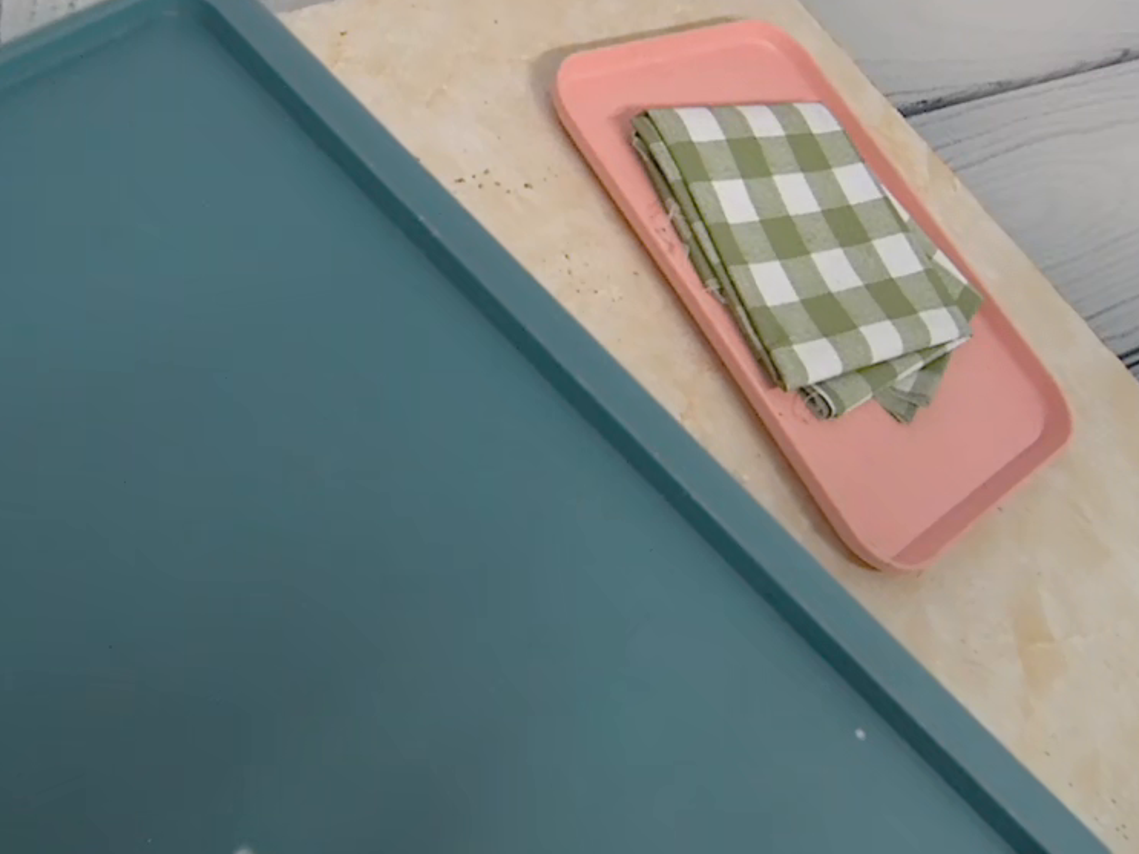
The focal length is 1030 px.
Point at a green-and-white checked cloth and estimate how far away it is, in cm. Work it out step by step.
Location: (853, 301)
Endpoints: (691, 108), (928, 397)
Span in the image = sqrt((928 - 691)^2 + (397 - 108)^2) = 374 px
Real span: about 19.1 cm
Distance from the camera = focal length * real span / span in the image = 1030 * 19.1 / 374 = 52.6 cm
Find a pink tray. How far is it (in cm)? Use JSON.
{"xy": [905, 486], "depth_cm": 51.2}
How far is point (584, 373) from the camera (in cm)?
16.5
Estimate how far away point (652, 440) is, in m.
0.163
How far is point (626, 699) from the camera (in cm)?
14.4
